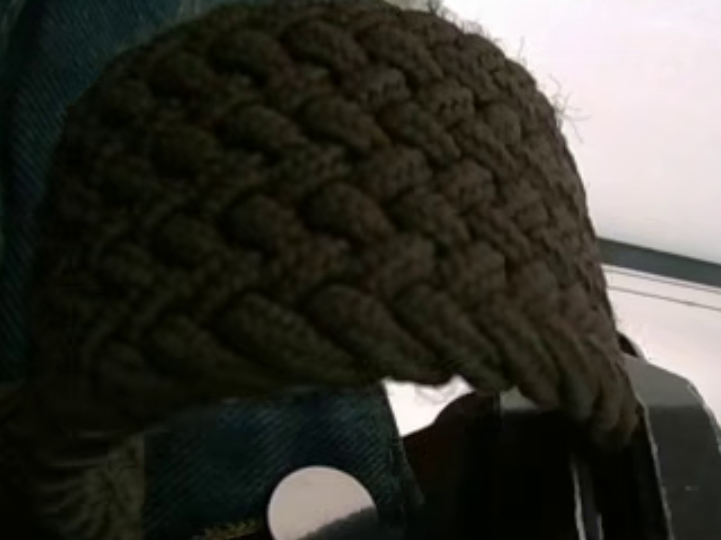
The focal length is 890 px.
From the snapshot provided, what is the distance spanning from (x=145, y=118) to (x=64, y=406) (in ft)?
0.076

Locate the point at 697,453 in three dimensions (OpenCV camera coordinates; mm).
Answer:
(27, 15, 69)

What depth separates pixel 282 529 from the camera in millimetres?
92

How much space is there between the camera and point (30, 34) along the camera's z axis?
5.80 inches

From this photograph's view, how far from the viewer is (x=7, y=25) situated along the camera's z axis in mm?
136

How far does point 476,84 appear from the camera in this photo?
7.0cm

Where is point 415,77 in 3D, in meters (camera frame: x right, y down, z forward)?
(0.004, -0.014, 0.067)

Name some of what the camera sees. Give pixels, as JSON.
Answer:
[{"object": "metal button", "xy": [321, 516]}]

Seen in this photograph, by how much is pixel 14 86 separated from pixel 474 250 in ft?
0.335

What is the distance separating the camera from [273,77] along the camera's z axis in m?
0.065

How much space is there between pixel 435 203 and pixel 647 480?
27 mm

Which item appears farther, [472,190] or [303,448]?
[303,448]

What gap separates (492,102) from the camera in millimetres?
70

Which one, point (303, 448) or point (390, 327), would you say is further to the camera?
point (303, 448)

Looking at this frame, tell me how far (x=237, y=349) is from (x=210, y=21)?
0.080 ft

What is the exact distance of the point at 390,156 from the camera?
0.210 feet

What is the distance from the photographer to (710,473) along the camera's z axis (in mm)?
67

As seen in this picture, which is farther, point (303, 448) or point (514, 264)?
point (303, 448)
